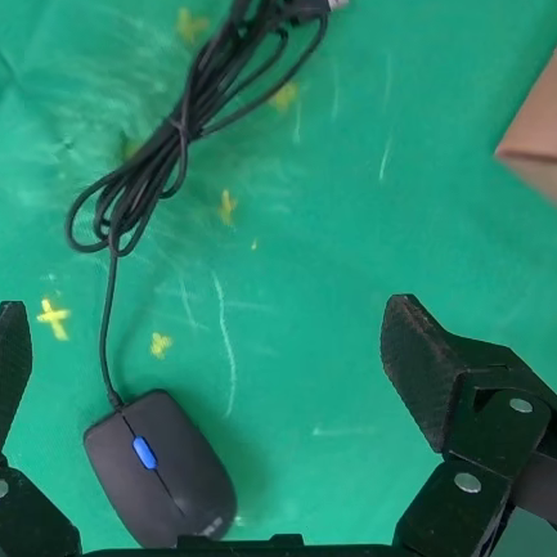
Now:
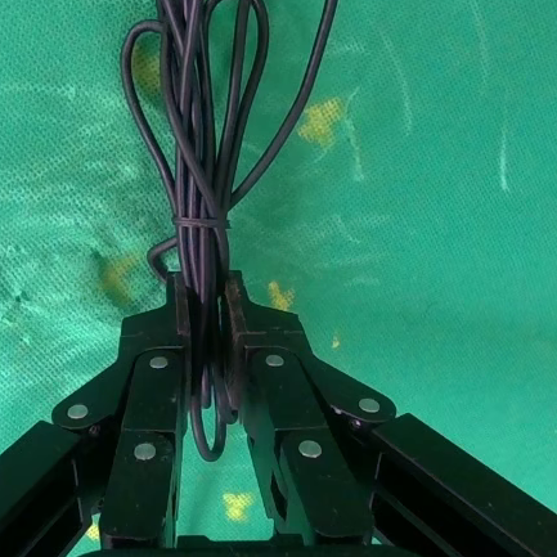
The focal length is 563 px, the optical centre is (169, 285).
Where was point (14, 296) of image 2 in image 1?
[65, 143]
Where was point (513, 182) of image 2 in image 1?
[388, 176]
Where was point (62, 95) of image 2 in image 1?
[133, 24]
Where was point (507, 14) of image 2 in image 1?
[407, 68]
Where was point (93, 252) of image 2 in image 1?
[121, 131]
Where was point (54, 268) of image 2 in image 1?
[95, 132]
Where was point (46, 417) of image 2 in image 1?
[56, 235]
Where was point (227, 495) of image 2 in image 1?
[156, 333]
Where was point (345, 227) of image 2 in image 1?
[280, 169]
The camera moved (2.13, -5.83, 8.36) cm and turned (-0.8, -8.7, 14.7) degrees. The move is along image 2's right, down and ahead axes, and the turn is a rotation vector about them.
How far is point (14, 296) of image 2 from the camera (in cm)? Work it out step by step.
Match in image 1: (65, 143)
Lens distortion: small
With the camera's turn undone = (65, 143) rotated by (0.8, 8.7, -14.7) degrees = (118, 157)
Disparity in y = 157 − 296 = -139 px
Pixels from centre = 157 − 285 = -128 px
Depth = (focal length × move down − pixels from centre × move ahead) ÷ disparity = (563 × (-5.83) − (-128) × 8.36) ÷ (-139) = (-3282.29 − (-1070.08)) ÷ (-139) = -2212.21 ÷ (-139) = 15.9 cm
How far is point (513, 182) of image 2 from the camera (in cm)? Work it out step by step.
Match in image 1: (388, 176)
Lens distortion: small
With the camera's turn undone = (388, 176) rotated by (0.8, 8.7, -14.7) degrees = (454, 92)
Disparity in y = 92 − 182 = -90 px
Pixels from centre = 92 − 285 = -193 px
Depth = (focal length × move down − pixels from centre × move ahead) ÷ disparity = (563 × (-5.83) − (-193) × 8.36) ÷ (-90) = (-3282.29 − (-1613.48)) ÷ (-90) = -1668.81 ÷ (-90) = 18.5 cm
